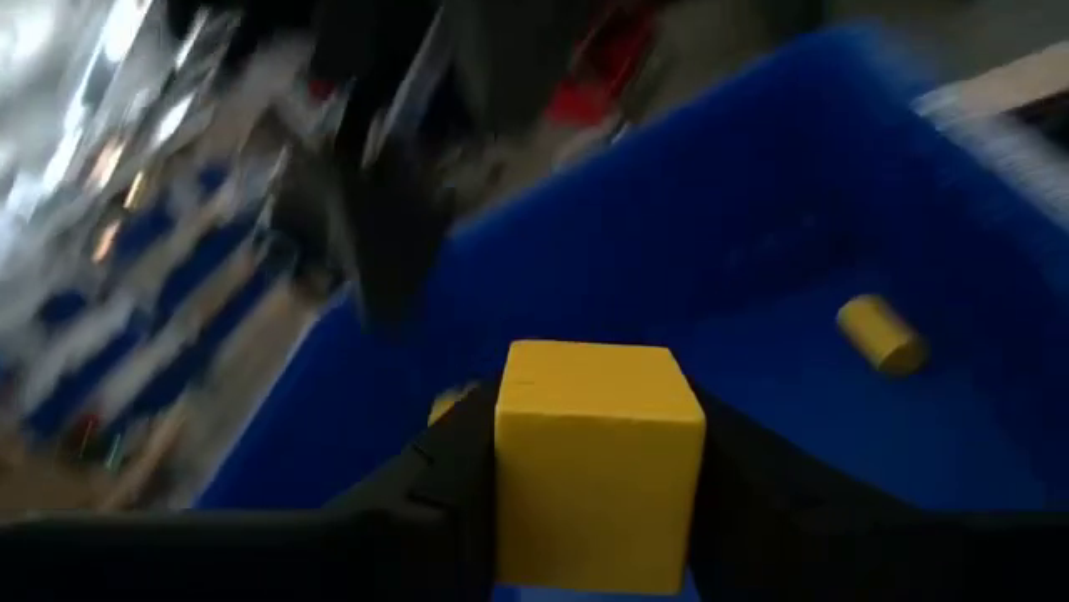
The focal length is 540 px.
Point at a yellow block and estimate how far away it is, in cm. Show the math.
Position in the image: (598, 428)
Edges: (498, 461), (696, 473)
Span in pixels = √((696 - 498)² + (473 - 461)²) = 198 px
Actual span ≈ 2.9 cm
Depth = focal length · actual span / span in pixels = 540 · 2.9 / 198 = 7.9 cm
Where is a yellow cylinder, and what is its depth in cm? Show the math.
Position in the image: (877, 331)
Edges: (848, 303), (914, 369)
Span in pixels = √((914 - 848)² + (369 - 303)²) = 93 px
Actual span ≈ 6.6 cm
Depth = focal length · actual span / span in pixels = 540 · 6.6 / 93 = 38.3 cm
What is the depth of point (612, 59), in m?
3.089
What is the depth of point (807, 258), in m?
0.463
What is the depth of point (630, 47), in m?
3.140
